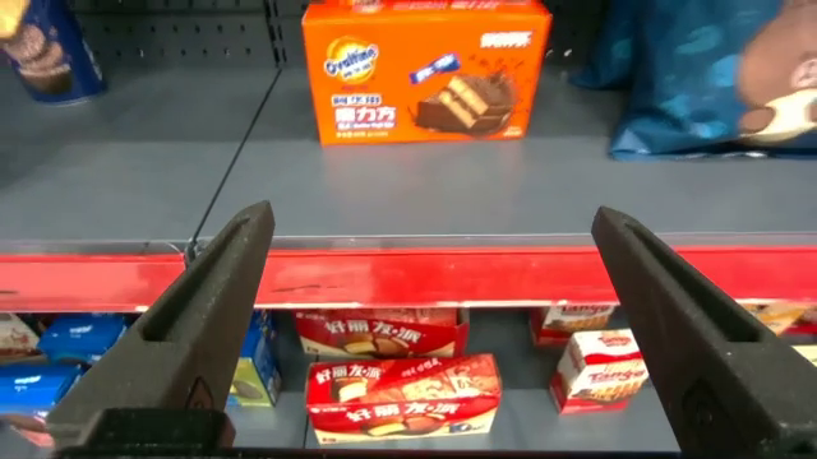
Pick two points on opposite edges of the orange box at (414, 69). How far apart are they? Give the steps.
Physical size: about 17.6 cm
Edge pixels: (309, 73), (540, 65)
Size in pixels = sqrt((540 - 309)^2 + (73 - 65)^2) = 231 px
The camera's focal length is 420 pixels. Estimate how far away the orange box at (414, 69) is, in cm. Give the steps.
Distance from the camera = focal length * physical size / size in pixels = 420 * 17.6 / 231 = 32.0 cm
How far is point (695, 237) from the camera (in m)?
0.276
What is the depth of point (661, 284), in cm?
9.2
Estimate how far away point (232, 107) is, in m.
0.406
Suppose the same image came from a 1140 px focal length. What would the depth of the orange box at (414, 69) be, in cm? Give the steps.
Distance from the camera = focal length * physical size / size in pixels = 1140 * 17.6 / 231 = 86.9 cm
